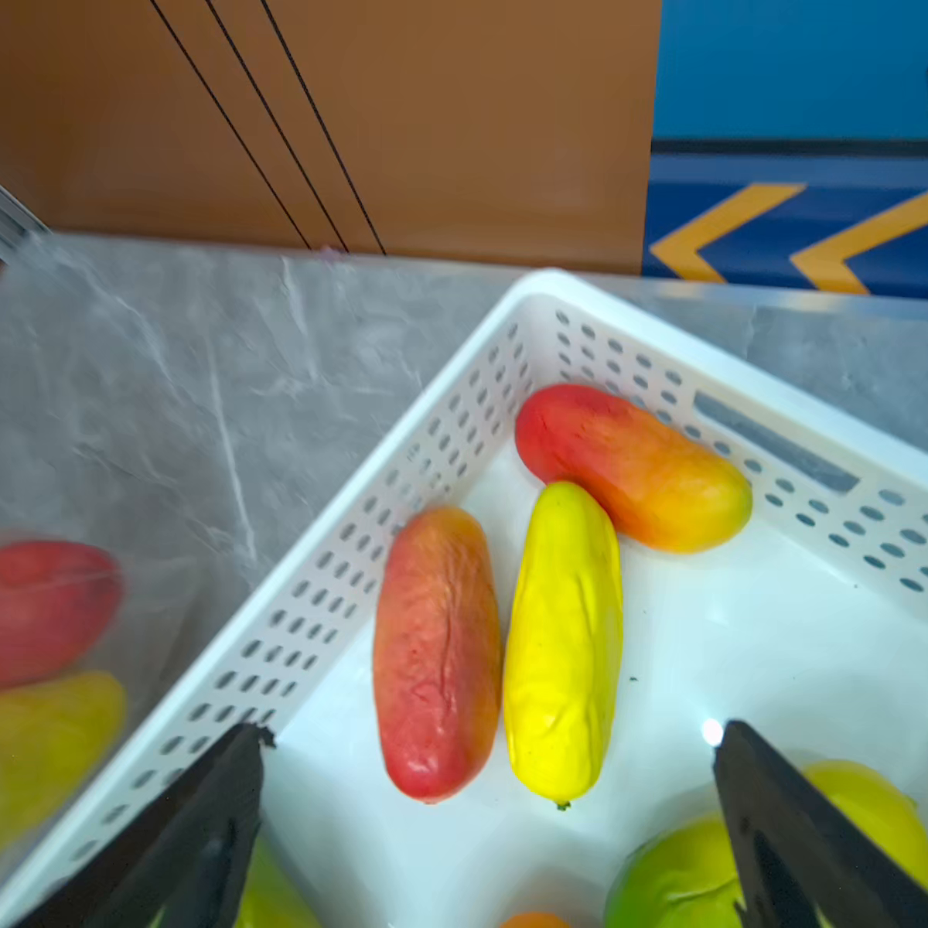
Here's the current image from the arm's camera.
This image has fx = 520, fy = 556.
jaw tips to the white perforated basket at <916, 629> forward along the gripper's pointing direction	110mm
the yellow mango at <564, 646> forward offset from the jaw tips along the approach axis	93mm
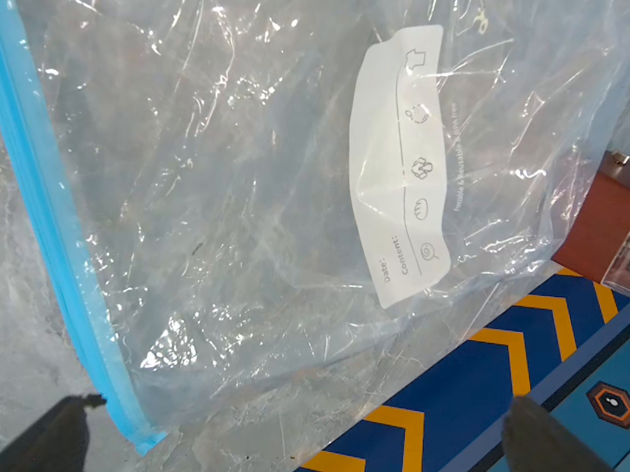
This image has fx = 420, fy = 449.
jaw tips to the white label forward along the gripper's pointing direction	145mm
